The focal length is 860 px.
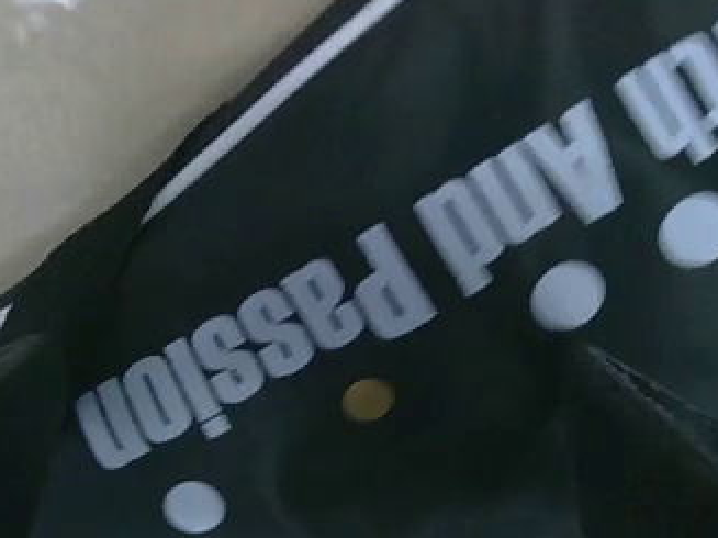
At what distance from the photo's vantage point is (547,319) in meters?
0.149

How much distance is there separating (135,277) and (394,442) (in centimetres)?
5.5

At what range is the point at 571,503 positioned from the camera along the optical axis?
159mm

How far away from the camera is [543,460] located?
0.517 feet

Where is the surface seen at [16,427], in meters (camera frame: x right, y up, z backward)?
(-0.050, -0.023, -0.126)

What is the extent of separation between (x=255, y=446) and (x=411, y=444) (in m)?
0.029

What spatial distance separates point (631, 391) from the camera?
11.5 centimetres

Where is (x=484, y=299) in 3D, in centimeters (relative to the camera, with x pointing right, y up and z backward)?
(2.2, -0.5, -14.8)

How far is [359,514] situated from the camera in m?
0.165

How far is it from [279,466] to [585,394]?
0.060 meters

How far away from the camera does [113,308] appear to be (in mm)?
150

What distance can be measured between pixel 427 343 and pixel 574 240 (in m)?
0.031

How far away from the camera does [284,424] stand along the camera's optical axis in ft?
0.519

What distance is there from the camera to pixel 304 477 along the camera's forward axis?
16.2 cm

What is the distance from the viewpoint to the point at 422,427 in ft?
0.518

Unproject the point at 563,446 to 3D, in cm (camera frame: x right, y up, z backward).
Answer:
(3.7, -3.2, -15.6)
